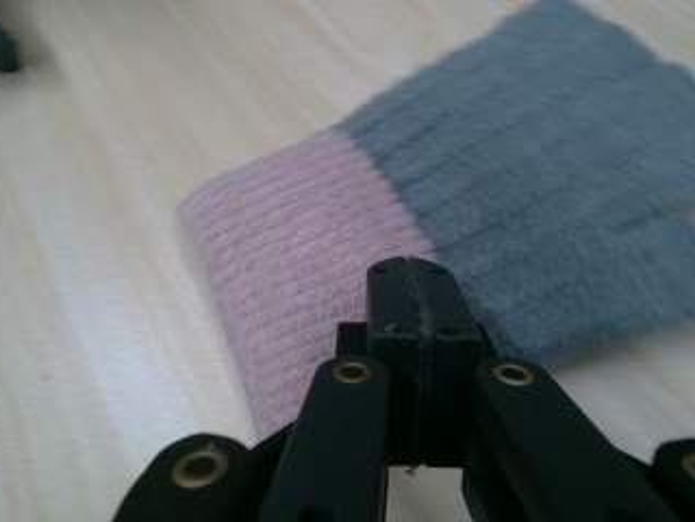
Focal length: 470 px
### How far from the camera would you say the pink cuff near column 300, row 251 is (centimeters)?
11.4 centimeters.

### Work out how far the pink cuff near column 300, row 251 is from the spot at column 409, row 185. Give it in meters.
0.035 meters.

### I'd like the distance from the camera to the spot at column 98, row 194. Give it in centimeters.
15.4 centimeters.

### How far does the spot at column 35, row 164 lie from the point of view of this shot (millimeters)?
162 millimeters.

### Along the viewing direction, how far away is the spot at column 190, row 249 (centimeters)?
14.2 centimeters.

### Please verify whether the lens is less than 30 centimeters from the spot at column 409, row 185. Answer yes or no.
Yes.

